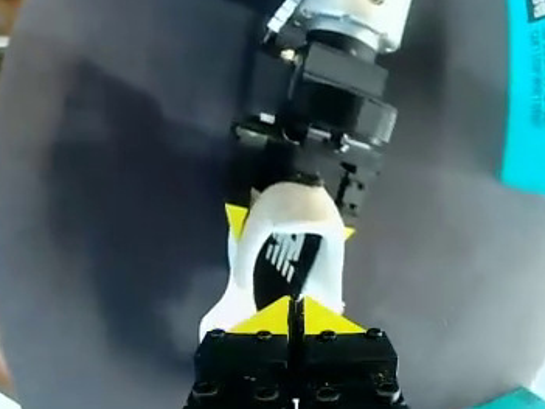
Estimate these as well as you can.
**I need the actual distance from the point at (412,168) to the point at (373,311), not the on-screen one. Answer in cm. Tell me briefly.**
roughly 17.4 centimeters

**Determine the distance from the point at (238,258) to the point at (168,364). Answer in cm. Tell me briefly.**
Estimated: 18.9 centimeters.

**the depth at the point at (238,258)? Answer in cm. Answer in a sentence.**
The depth is 25.7 centimeters.

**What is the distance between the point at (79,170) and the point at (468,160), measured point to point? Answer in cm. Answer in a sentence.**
I'd say 44.5 centimeters.

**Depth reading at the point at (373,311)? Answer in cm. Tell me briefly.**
Looks like 36.3 centimeters.

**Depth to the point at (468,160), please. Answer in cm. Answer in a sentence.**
The camera is 35.4 centimeters from the point at (468,160).

